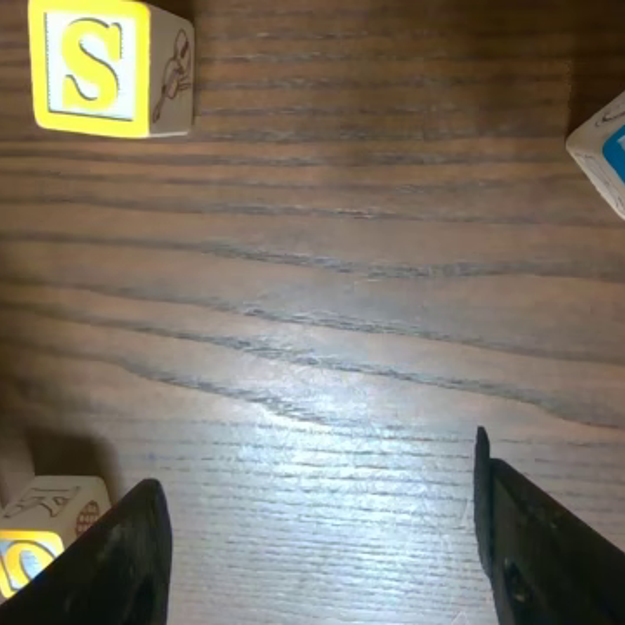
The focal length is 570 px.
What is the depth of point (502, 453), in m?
0.178
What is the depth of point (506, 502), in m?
0.079
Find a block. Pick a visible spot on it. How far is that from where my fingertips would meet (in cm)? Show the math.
Where the fingertips would meet: pixel (305, 516), depth ≈ 9.5 cm
Block: pixel (113, 54), depth ≈ 12.8 cm
Forward = object depth − fingertip depth = 12.8 − 9.5 = 3.3 cm
Right of the fingertips ≈ -4.4 cm
Down from the fingertips ≈ -9.3 cm
Distance = √(forward² + right² + down²) = √(3.3² + (-4.4)² + (-9.3)²) = 10.8 cm
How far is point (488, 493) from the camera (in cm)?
8.7
